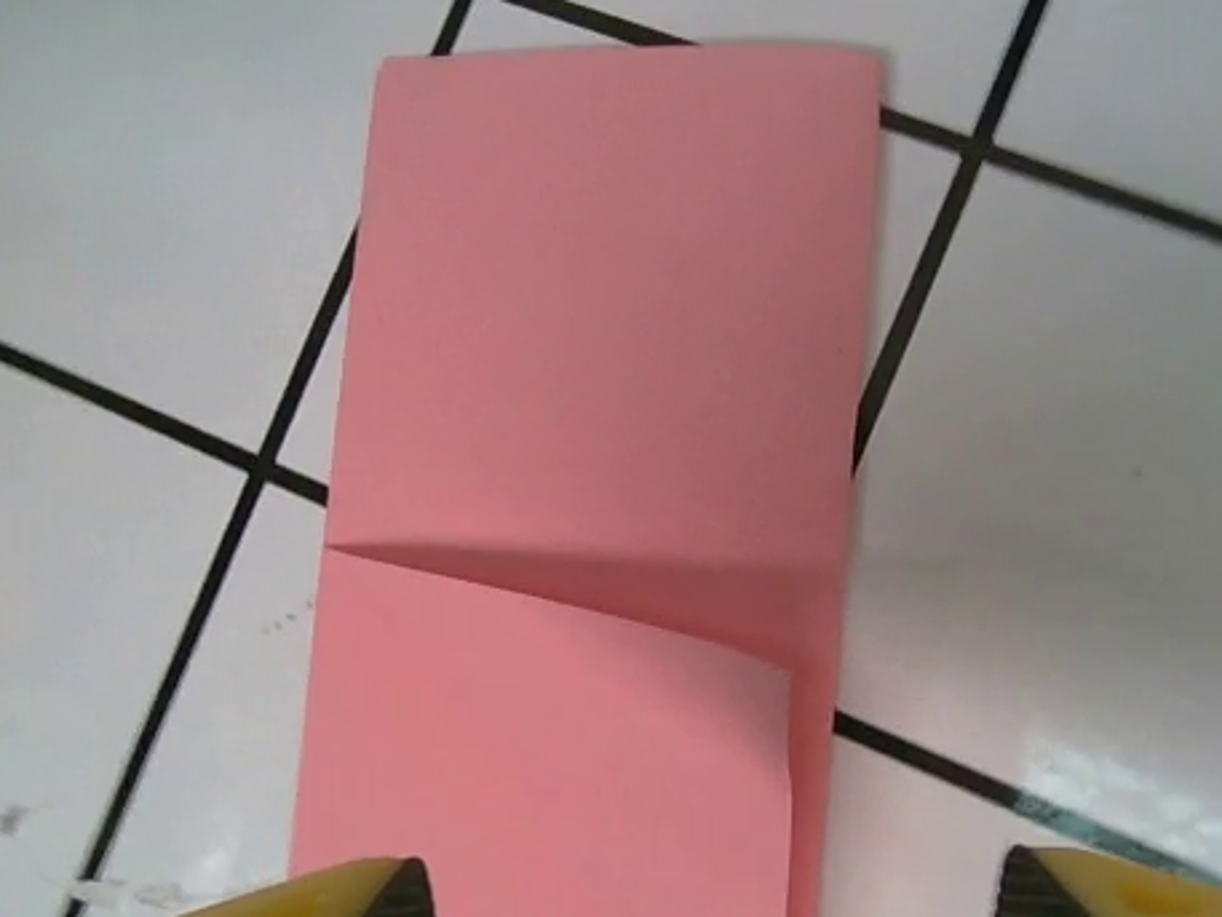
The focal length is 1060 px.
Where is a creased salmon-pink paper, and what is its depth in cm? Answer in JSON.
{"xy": [576, 648], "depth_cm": 18.6}
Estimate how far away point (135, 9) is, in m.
0.21
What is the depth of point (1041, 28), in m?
0.18
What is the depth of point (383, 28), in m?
0.20
